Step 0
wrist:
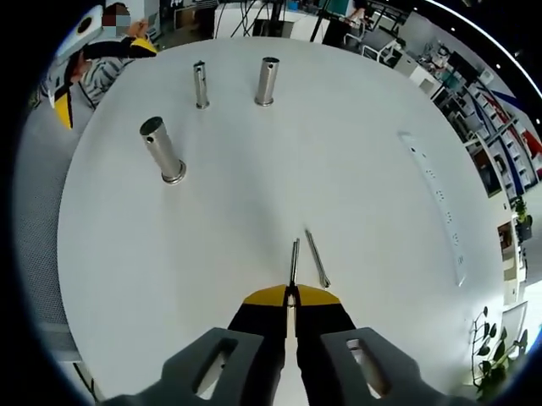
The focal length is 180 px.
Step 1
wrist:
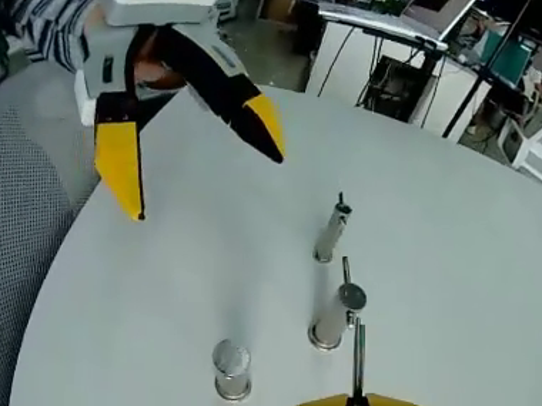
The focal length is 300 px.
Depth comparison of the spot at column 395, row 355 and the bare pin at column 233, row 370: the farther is the spot at column 395, row 355.
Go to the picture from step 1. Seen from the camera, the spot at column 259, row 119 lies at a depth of 19.6 cm.
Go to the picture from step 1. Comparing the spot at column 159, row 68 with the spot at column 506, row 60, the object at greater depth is the spot at column 506, row 60.
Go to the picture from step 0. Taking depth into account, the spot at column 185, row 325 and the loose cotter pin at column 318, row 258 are 12.8 cm apart.
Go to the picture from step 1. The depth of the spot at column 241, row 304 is 22.8 cm.
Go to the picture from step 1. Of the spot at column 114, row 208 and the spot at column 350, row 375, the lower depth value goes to the spot at column 350, row 375.
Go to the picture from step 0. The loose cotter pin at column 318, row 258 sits 14.9 cm from the camera.
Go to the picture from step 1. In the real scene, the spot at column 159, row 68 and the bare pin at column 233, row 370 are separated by 21.5 cm, point to point.
